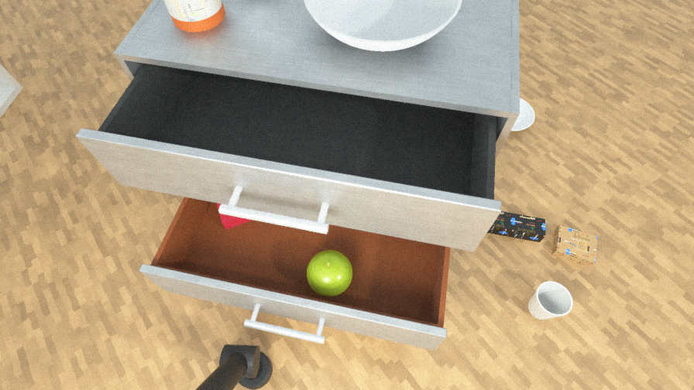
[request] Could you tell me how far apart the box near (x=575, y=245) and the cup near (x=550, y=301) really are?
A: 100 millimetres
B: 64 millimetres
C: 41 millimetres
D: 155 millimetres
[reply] D
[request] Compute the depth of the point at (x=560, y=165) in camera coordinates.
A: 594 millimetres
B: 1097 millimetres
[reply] B
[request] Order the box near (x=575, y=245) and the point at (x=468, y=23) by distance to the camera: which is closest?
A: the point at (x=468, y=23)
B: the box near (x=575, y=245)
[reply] A
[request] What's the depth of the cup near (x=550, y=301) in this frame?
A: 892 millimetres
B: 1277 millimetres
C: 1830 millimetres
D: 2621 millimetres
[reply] A
